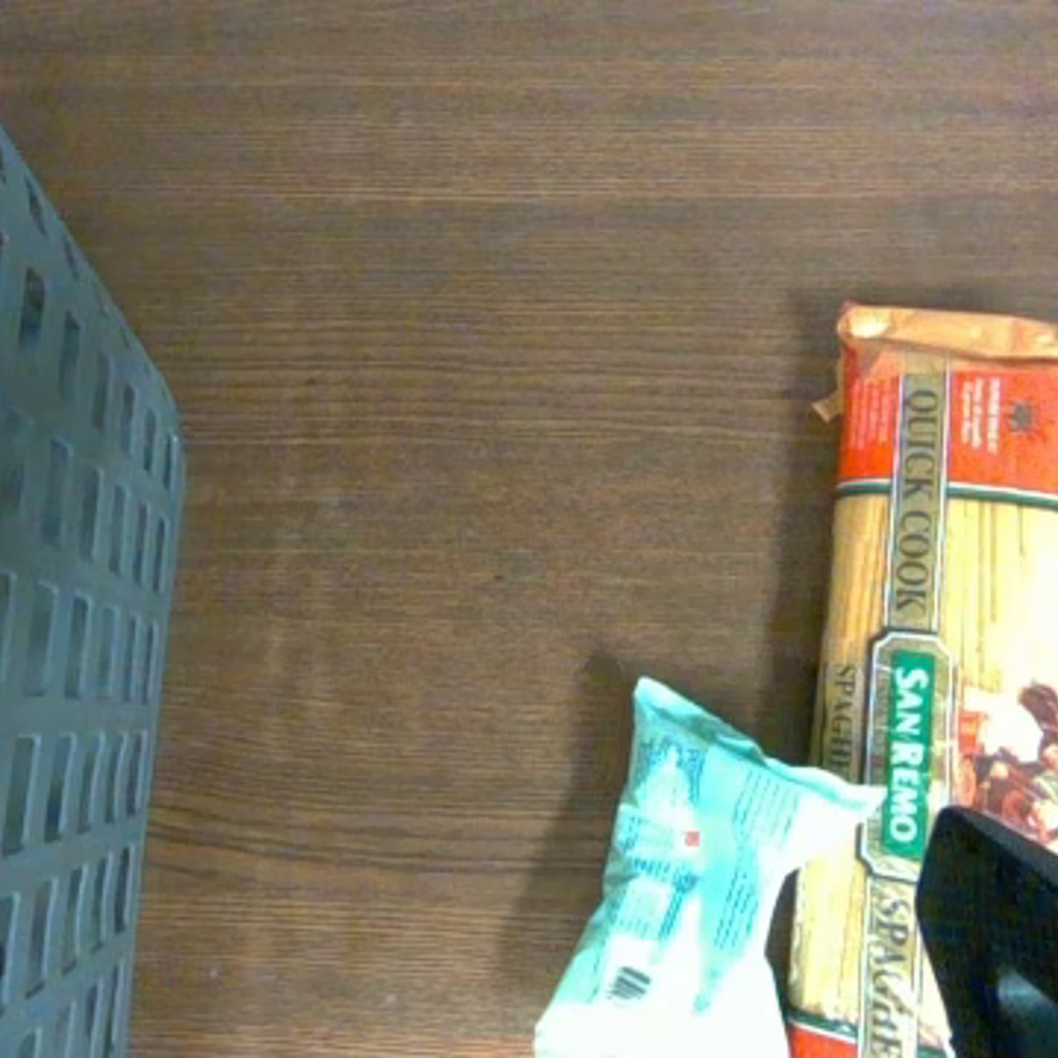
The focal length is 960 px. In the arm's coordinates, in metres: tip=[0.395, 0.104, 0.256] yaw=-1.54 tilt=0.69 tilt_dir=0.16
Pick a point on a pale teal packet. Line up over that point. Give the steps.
Pale teal packet: at (730, 812)
Going straight down, the gripper lands at: (526, 788)
Gap right in the image ≈ 0.068 m
Gap up in the image ≈ -0.006 m
Image right, in the arm's axes = (cos(yaw), sin(yaw)) = (cos(-1.54), sin(-1.54)) = (0.031, -1.000)
Image up, in the arm's axes = (-sin(yaw), cos(yaw)) = (1.000, 0.031)
Move = gap right * image right + gap up * image up = 0.068 * (0.031, -1.000) + (-0.006) * (1.000, 0.031) = (-0.004, -0.068) m
Target = tip + move = (0.395, 0.104) + (-0.004, -0.068) = (0.391, 0.036) m
Length of the move = sqrt((-0.004)^2 + (-0.068)^2) = 0.068 m
Lined up before moving (within 0.02 m)? 0.068 >= 0.02, so no
